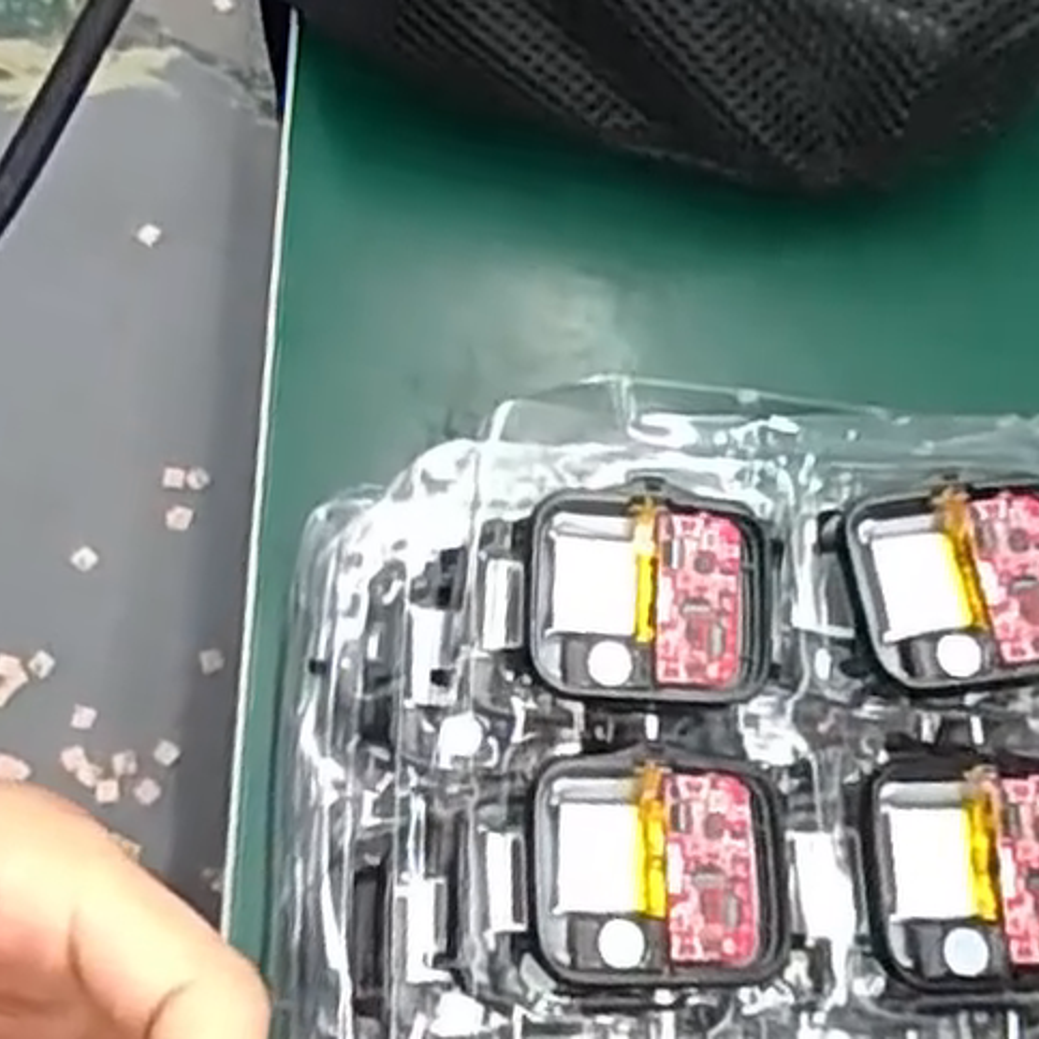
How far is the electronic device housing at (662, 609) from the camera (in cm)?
25.4
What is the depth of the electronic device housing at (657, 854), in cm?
23.9
